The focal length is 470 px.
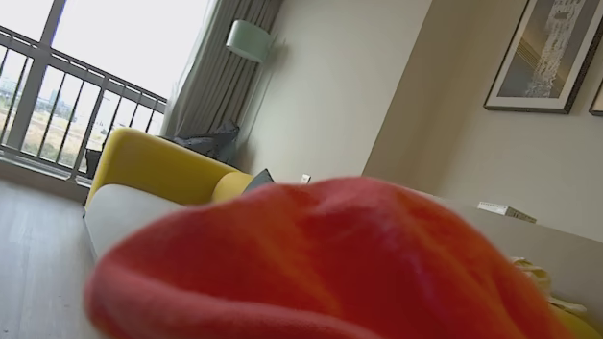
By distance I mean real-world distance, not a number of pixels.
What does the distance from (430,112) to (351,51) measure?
61.4 cm

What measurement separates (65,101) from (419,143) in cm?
238.9

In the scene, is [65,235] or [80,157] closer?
[65,235]

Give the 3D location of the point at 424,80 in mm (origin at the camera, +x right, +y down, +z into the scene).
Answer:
(574, -408, 2240)

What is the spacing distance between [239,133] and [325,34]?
3.222 feet

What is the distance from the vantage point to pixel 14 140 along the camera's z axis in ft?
10.540

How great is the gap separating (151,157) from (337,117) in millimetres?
1032

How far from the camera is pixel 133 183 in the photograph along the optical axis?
2.636m

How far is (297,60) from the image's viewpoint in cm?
316.5

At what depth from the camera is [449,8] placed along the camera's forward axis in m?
2.247

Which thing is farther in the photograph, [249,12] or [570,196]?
[249,12]

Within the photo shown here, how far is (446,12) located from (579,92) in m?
0.794

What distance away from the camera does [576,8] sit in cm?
180.2

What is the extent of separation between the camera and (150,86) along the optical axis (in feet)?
11.516

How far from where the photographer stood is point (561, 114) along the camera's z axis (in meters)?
1.688

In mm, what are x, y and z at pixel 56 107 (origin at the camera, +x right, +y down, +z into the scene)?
(-1620, -405, 3292)

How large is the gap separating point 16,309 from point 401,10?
204.7 cm

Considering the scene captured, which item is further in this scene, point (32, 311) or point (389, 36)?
point (389, 36)

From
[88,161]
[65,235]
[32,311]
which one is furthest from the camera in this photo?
[88,161]

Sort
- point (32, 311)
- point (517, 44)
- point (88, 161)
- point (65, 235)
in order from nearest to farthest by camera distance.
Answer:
1. point (32, 311)
2. point (517, 44)
3. point (65, 235)
4. point (88, 161)

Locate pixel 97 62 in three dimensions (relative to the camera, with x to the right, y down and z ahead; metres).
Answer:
(-1.362, -0.705, 3.351)

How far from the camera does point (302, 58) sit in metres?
3.110

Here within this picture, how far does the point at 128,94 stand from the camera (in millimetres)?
3475
